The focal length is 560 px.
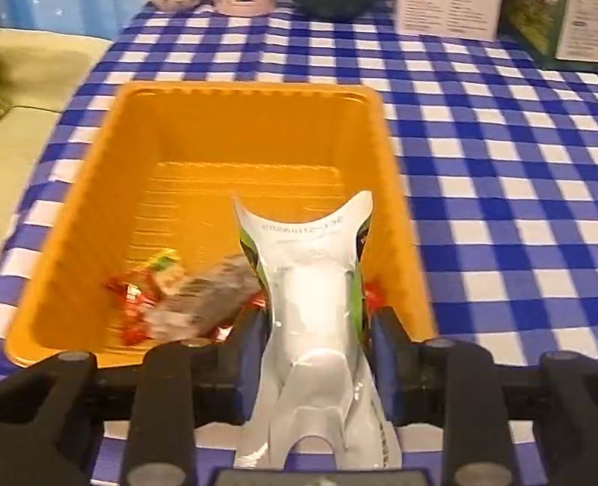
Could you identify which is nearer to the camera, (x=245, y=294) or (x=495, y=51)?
(x=245, y=294)

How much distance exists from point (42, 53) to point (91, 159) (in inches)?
35.15

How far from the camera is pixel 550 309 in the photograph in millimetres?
354

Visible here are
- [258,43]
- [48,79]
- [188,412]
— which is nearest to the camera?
[188,412]

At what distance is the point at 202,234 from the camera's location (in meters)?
0.402

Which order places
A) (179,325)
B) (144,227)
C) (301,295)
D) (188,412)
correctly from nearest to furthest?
(188,412) < (301,295) < (179,325) < (144,227)

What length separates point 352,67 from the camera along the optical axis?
0.590m

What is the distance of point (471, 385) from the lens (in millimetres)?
85

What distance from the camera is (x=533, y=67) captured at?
61.1cm

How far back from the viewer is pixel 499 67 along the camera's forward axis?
60.8cm

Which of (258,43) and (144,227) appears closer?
(144,227)

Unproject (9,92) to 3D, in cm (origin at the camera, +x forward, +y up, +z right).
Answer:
(114.0, 33.1, -67.7)

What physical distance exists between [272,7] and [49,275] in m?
0.555

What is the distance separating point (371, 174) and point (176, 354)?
29.8cm

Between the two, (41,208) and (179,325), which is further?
(41,208)

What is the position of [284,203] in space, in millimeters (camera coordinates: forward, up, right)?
(429, 30, -12)

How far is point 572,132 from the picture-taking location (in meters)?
0.510

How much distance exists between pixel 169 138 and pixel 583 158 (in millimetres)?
380

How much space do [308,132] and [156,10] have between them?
0.412 metres

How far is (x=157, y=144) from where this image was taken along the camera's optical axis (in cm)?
44.7

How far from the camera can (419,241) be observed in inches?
15.86

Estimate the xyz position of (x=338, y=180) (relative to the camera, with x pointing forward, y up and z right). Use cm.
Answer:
(44.8, 5.1, 3.2)

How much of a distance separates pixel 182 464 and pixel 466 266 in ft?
1.133
